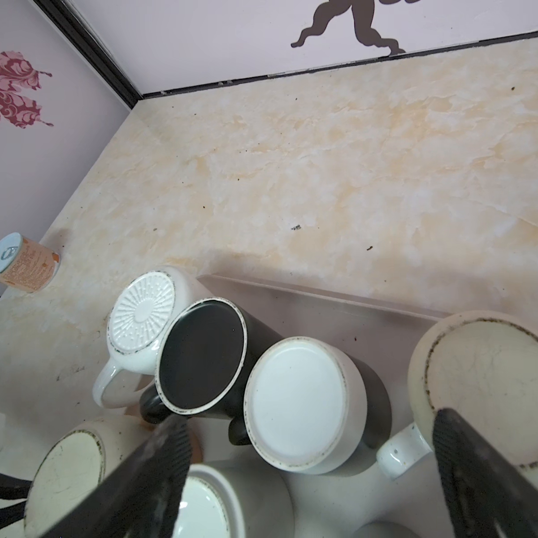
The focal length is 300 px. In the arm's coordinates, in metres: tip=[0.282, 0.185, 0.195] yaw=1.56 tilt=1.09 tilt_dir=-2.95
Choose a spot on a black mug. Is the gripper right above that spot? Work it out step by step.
Black mug: pixel (216, 342)
Spot straight below the gripper: (371, 446)
Offset right in the picture ≈ -0.102 m
Offset up in the picture ≈ 0.063 m
Picture right, in the arm's axes = (cos(yaw), sin(yaw)) = (cos(1.56), sin(1.56)) = (0.011, 1.000)
Picture up, in the arm's axes = (-sin(yaw), cos(yaw)) = (-1.000, 0.011)
Move = offset right × picture right + offset up × picture up = -0.102 × (0.011, 1.000) + 0.063 × (-1.000, 0.011) = (-0.064, -0.101) m
New position = tip + move = (0.282, 0.185) + (-0.064, -0.101) = (0.218, 0.084) m
Distance to move = √((-0.064)² + (-0.101)²) = 0.120 m
Lined up (within 0.02 m)? 0.120 ≥ 0.02, so no
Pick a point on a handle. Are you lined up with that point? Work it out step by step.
Handle: pixel (404, 449)
Spot straight below the gripper: (371, 446)
Offset right in the picture ≈ 0.019 m
Offset up in the picture ≈ -0.001 m
Picture right, in the arm's axes = (cos(yaw), sin(yaw)) = (cos(1.56), sin(1.56)) = (0.011, 1.000)
Picture up, in the arm's axes = (-sin(yaw), cos(yaw)) = (-1.000, 0.011)
Move = offset right × picture right + offset up × picture up = 0.019 × (0.011, 1.000) + (-0.001) × (-1.000, 0.011) = (0.001, 0.019) m
New position = tip + move = (0.282, 0.185) + (0.001, 0.019) = (0.283, 0.204) m
Distance to move = √(0.001² + 0.019²) = 0.019 m
Lined up (within 0.02 m)? 0.019 < 0.02, so yes
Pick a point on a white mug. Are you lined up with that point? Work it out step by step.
White mug: pixel (162, 292)
Spot straight below the gripper: (371, 446)
Offset right in the picture ≈ -0.173 m
Offset up in the picture ≈ 0.116 m
Picture right, in the arm's axes = (cos(yaw), sin(yaw)) = (cos(1.56), sin(1.56)) = (0.011, 1.000)
Picture up, in the arm's axes = (-sin(yaw), cos(yaw)) = (-1.000, 0.011)
Move = offset right × picture right + offset up × picture up = -0.173 × (0.011, 1.000) + 0.116 × (-1.000, 0.011) = (-0.118, -0.172) m
New position = tip + move = (0.282, 0.185) + (-0.118, -0.172) = (0.164, 0.013) m
Distance to move = √((-0.118)² + (-0.172)²) = 0.209 m
Lined up (within 0.02 m)? 0.209 ≥ 0.02, so no
